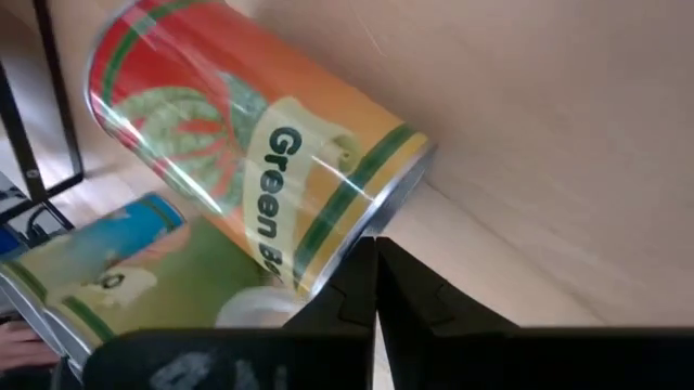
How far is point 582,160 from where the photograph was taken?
0.104 meters

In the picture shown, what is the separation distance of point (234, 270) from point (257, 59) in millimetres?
139

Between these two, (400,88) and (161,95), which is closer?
(161,95)

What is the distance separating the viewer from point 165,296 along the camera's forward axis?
0.578ft

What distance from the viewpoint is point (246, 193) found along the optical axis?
0.098 meters

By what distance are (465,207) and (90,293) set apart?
177 millimetres

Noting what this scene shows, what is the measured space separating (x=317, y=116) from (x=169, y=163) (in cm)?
4.8

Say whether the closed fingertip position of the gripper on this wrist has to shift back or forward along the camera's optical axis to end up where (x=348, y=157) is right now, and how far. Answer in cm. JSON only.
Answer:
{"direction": "back", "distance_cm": 1.8}

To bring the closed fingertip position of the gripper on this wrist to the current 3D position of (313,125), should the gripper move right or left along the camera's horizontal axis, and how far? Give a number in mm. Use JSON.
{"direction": "left", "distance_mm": 20}

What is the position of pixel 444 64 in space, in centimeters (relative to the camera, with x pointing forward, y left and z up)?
(11.3, -3.1, 4.1)

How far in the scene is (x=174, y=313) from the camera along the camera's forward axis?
17.6cm

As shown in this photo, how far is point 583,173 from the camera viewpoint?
0.105 m

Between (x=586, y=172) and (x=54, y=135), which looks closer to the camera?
(x=586, y=172)

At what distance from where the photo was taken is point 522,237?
125 millimetres

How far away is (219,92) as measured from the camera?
9.8cm

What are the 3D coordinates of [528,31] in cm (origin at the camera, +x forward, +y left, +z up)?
(9.7, -5.0, 4.5)

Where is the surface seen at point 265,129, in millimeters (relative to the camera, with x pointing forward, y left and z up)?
(95, 22, 17)

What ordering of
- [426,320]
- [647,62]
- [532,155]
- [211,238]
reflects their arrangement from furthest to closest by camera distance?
1. [211,238]
2. [532,155]
3. [647,62]
4. [426,320]

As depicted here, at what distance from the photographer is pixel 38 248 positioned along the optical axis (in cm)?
21.7

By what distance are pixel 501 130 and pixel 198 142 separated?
93 millimetres

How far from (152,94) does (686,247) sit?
0.529 feet

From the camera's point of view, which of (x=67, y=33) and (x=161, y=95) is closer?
(x=161, y=95)

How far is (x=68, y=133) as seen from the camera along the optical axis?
0.295 m

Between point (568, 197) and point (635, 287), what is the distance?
37 mm

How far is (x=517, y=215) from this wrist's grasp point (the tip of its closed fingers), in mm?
52

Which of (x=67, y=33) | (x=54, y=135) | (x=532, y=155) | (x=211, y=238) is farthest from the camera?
(x=54, y=135)

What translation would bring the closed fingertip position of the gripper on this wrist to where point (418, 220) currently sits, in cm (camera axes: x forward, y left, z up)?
(3.7, -1.9, 0.7)
